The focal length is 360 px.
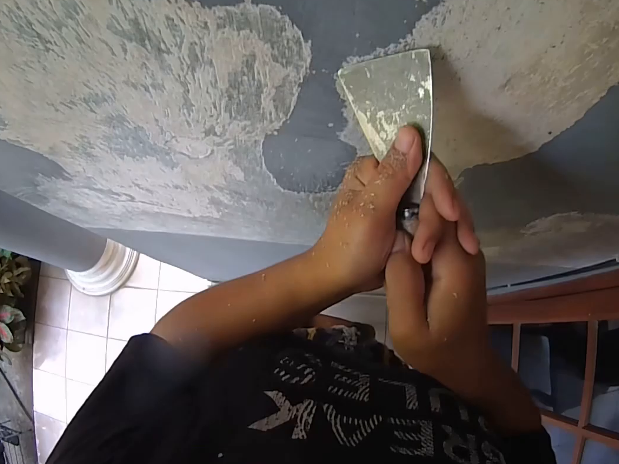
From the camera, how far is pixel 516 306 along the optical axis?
992mm

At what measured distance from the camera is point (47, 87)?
0.21m

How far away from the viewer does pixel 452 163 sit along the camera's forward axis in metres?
0.32

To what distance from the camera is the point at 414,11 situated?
6.01 inches

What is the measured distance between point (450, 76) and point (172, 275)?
72.88 inches

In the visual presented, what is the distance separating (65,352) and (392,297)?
2.08 metres

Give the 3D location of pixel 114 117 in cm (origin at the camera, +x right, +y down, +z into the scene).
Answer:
(-16.4, -9.9, 26.4)

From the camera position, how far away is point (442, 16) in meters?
0.15

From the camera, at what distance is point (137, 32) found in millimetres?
170

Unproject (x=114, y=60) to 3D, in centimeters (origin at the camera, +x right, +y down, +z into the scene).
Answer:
(-12.5, -11.3, 19.2)

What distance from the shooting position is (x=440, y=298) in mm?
198

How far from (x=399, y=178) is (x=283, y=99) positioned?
0.10 metres

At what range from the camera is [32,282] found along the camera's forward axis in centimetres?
161.9

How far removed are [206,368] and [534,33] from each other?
0.993ft

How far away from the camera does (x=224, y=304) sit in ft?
0.98

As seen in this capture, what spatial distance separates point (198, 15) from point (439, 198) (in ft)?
0.55

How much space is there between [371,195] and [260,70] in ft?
0.34

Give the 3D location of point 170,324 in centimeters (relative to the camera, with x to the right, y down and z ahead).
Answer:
(-13.5, 9.1, 32.8)
